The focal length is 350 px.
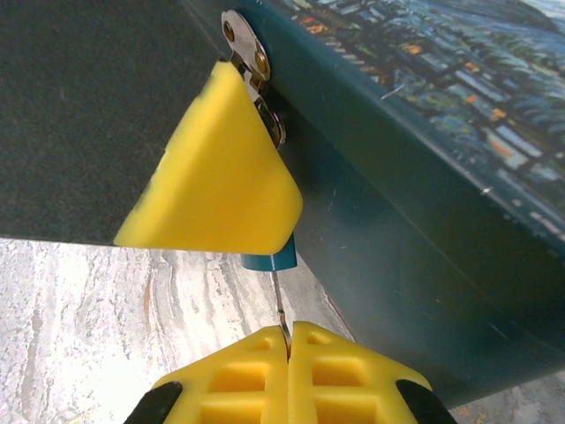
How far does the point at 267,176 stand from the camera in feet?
0.231

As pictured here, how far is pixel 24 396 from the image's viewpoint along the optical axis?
146mm

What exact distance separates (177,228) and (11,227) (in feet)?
0.076

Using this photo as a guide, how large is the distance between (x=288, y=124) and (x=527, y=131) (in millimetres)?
52

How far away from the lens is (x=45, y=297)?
0.550 ft

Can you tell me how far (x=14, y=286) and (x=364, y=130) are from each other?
0.196m

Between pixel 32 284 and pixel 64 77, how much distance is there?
0.167 metres

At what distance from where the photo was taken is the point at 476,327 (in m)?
0.063

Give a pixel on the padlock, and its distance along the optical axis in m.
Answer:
(269, 261), 0.087 m

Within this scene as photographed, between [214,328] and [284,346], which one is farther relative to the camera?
[214,328]

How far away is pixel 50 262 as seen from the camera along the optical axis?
177mm

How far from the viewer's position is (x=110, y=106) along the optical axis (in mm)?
51

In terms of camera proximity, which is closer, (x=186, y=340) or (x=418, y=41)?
(x=418, y=41)

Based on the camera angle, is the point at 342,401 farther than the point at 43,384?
No

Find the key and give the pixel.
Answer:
[280,311]

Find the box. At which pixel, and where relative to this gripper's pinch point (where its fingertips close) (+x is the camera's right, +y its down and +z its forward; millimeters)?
[415,203], offset (22, -37, -34)

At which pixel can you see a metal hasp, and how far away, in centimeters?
(243, 39), 8.1 centimeters

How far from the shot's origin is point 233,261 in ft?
0.518

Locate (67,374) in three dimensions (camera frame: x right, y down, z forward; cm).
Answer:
(-9.3, 7.0, 14.7)

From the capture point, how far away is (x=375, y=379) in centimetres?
6.4

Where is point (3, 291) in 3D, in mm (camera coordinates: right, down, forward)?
(-142, 41, 174)
